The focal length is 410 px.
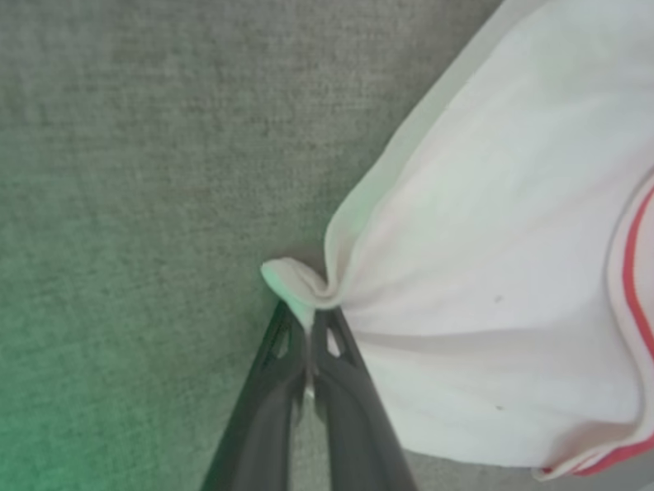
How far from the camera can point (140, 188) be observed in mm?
63

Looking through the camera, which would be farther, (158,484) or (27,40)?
(158,484)

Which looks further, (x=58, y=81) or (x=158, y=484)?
(x=158, y=484)

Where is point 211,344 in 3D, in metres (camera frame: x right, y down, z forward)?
(-0.022, 0.019, 0.078)

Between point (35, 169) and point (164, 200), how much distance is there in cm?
1.8

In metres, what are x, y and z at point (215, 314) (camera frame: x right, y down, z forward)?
(-0.021, 0.013, 0.077)

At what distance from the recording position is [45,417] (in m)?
0.068

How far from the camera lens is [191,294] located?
0.073m

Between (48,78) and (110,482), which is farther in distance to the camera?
(110,482)

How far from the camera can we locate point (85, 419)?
0.070 meters

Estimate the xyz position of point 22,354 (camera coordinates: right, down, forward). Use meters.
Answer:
(-0.049, 0.017, 0.063)

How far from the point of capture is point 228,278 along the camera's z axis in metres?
0.077

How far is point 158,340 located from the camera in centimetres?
7.1

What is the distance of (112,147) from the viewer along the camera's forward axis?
5.9 centimetres

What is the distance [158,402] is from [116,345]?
0.57 inches

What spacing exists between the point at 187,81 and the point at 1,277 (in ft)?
0.133

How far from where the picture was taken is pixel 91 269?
6.2 centimetres

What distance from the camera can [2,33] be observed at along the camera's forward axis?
0.049 m

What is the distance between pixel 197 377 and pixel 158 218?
0.032 m

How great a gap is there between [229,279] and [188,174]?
21mm

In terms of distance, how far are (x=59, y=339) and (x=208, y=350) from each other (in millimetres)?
25
